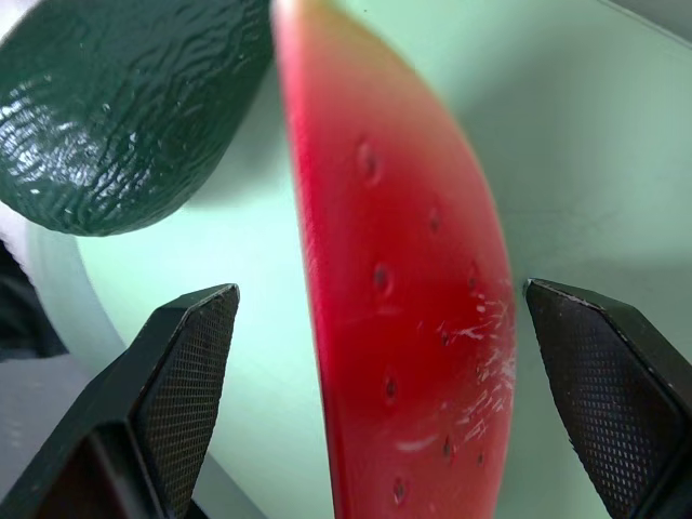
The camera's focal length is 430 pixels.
### Tell me the distance from the viewpoint to the wedge located at x=401, y=302.
A: 3 inches B: 2 inches
A

### Tell me the distance from the viewpoint to pixel x=469, y=435.
A: 3 inches B: 2 inches
A

### Tell me the distance from the viewpoint to pixel x=155, y=338.
A: 3 inches B: 2 inches
A

### Tell me the distance from the viewpoint to pixel x=602, y=446. No need to be exact.
3 inches

### Tell me the distance from the viewpoint to pixel x=590, y=400.
A: 3 inches B: 2 inches
A

### Tell me the distance from the viewpoint to pixel x=587, y=354.
A: 5 inches B: 3 inches C: 2 inches
B

### i need the depth for pixel x=225, y=359
A: 4 inches B: 3 inches C: 5 inches
A

